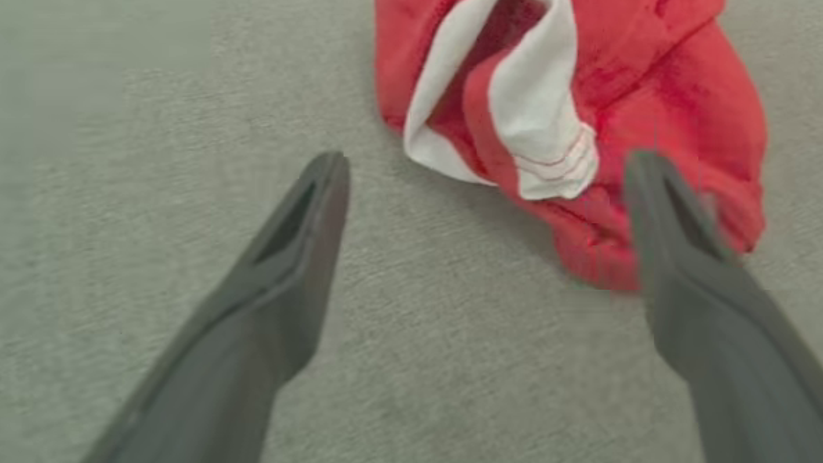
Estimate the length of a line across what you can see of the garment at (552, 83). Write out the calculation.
Actual span ≈ 14.5 cm
Endpoints: (383, 117), (732, 47)
Span in the image = sqrt((732 - 383)^2 + (117 - 47)^2) = 356 px
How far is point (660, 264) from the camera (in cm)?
8.7
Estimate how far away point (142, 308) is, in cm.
20.2
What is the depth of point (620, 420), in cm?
20.1
